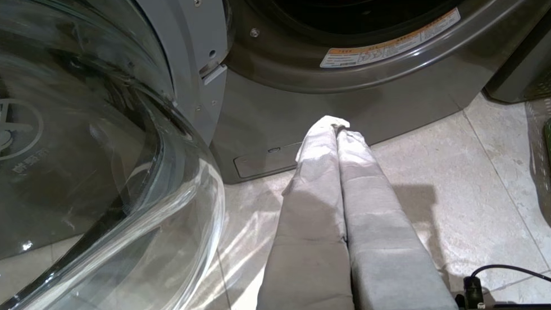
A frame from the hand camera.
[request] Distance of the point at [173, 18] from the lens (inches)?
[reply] 12.2
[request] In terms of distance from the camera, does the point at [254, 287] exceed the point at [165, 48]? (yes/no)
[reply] yes
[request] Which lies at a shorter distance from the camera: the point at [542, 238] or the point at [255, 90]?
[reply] point at [255, 90]
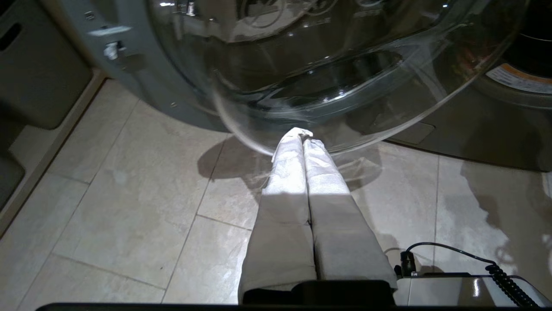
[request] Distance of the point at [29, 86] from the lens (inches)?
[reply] 31.1
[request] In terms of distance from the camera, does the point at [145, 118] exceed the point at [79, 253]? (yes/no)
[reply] yes
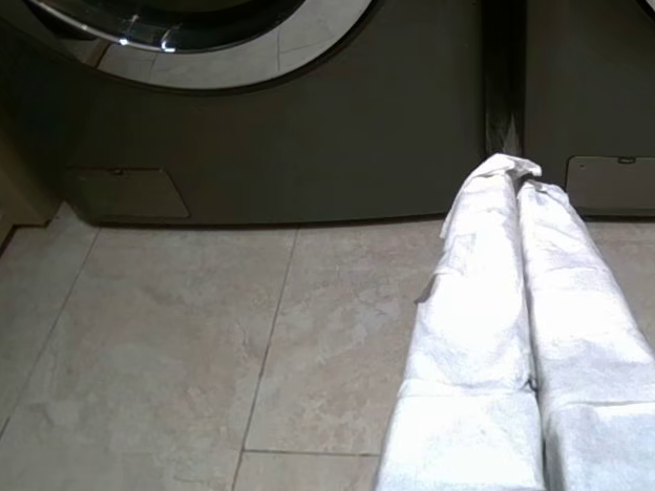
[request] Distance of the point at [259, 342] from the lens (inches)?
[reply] 41.9
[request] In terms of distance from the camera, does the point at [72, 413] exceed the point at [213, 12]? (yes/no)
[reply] yes
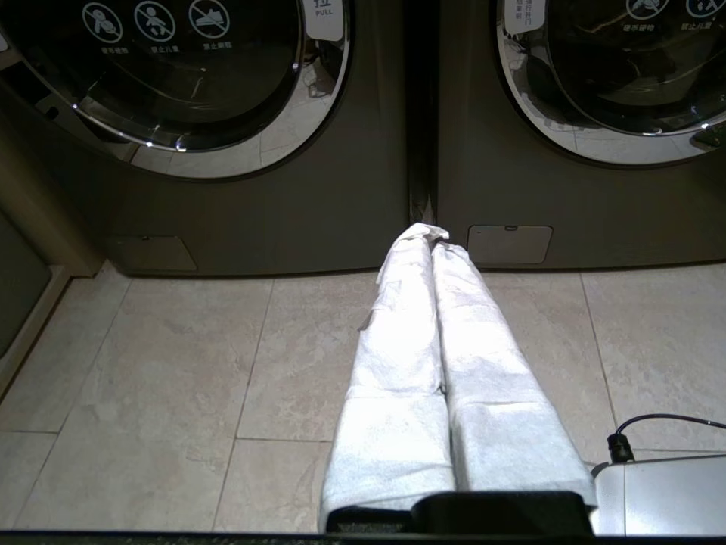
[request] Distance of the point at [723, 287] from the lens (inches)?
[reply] 39.3
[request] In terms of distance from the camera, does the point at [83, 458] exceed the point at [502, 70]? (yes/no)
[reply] yes
